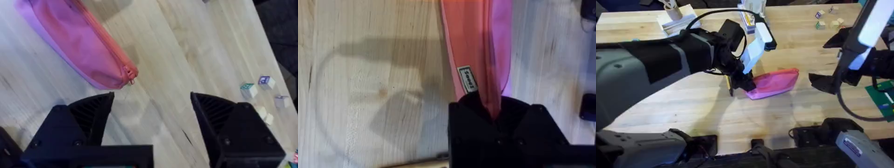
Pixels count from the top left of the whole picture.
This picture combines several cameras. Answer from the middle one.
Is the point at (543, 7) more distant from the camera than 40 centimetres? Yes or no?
no

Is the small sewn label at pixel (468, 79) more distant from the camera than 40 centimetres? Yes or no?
no

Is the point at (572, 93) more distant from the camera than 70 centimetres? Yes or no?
no

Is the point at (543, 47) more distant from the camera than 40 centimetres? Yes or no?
no

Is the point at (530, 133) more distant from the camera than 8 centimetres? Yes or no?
yes

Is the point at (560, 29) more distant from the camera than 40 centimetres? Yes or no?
no

